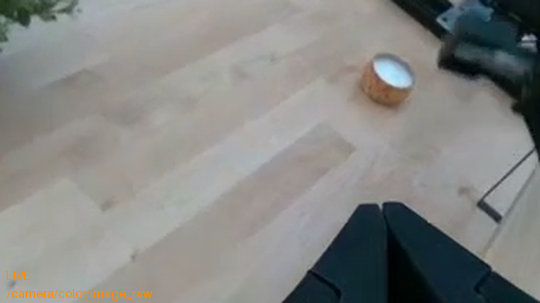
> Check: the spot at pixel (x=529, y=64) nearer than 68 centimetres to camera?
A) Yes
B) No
A
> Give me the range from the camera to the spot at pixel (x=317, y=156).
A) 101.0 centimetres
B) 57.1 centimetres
B
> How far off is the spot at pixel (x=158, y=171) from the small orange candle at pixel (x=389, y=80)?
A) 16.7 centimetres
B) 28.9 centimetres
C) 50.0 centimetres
B
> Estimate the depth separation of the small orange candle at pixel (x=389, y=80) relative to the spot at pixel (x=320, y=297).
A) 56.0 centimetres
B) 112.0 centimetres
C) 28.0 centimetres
A
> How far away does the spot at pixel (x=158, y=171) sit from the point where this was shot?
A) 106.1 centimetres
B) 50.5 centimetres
B
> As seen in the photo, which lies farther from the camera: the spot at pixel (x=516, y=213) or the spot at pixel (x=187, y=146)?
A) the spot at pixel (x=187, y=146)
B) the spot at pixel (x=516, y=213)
A
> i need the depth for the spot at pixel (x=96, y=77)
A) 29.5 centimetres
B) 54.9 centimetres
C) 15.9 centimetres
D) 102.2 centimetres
B
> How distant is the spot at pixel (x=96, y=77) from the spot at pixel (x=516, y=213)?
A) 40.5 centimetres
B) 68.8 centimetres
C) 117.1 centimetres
A
